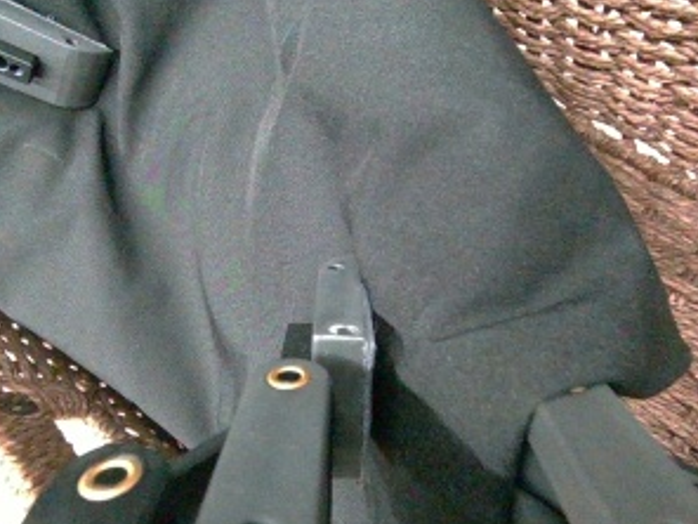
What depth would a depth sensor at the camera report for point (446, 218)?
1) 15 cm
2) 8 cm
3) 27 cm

2

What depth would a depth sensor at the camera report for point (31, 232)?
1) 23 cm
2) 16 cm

2

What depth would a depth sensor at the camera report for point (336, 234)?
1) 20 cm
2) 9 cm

2

